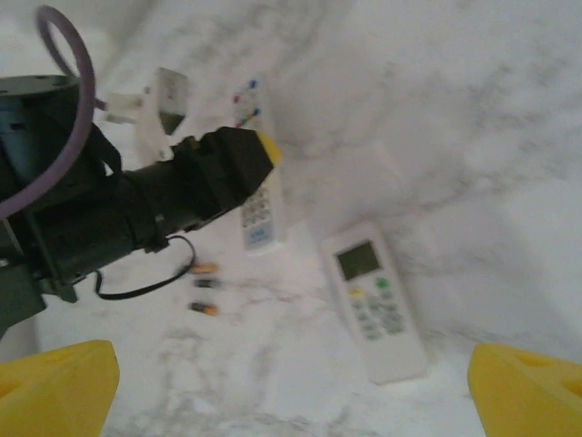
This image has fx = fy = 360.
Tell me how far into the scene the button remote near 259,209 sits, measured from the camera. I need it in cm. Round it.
33
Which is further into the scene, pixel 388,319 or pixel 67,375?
pixel 388,319
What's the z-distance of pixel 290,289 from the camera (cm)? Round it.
37
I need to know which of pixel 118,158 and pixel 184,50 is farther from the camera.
pixel 184,50
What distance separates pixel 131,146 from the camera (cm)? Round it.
56
